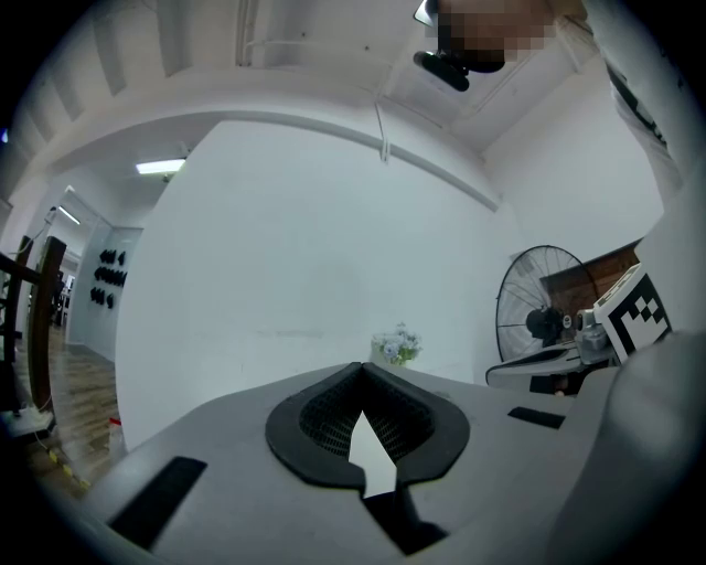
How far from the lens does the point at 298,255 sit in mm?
550

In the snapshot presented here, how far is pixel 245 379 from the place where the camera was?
39.0cm

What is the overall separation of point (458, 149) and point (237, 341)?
2.33m

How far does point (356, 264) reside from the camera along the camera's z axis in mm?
614

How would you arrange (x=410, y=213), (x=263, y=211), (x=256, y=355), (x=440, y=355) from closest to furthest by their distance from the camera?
(x=256, y=355), (x=263, y=211), (x=440, y=355), (x=410, y=213)

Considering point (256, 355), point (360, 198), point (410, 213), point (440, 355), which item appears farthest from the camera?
point (410, 213)

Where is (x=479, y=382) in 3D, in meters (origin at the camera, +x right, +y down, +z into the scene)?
(0.625, 0.515, 0.658)

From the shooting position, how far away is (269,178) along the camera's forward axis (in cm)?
59.6

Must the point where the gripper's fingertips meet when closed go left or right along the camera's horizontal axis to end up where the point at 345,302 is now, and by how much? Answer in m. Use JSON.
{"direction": "left", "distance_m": 0.044}

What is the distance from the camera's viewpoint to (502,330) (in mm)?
583

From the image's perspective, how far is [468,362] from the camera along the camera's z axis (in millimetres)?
667

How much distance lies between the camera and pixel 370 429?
0.39 m

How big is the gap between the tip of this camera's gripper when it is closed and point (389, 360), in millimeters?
407

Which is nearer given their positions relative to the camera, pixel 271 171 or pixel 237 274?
pixel 237 274

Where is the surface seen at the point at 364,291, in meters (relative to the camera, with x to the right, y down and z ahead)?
(0.029, 0.038, 0.593)

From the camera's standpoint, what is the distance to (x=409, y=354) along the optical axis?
0.44m

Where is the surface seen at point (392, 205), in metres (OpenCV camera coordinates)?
(0.177, -0.375, 0.774)

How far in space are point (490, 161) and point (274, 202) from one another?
2470 mm

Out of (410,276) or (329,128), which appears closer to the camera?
(410,276)

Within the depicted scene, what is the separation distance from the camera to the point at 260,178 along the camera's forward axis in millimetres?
583

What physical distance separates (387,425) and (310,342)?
447 millimetres

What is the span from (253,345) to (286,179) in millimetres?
658

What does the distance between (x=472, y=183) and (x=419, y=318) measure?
4.496 feet

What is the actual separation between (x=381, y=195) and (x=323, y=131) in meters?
0.58

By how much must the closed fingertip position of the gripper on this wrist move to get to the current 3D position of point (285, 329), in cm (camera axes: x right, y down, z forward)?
(-22.3, 9.2, 36.1)

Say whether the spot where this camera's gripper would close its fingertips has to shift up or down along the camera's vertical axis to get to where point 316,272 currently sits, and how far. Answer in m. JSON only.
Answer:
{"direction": "up", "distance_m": 0.085}
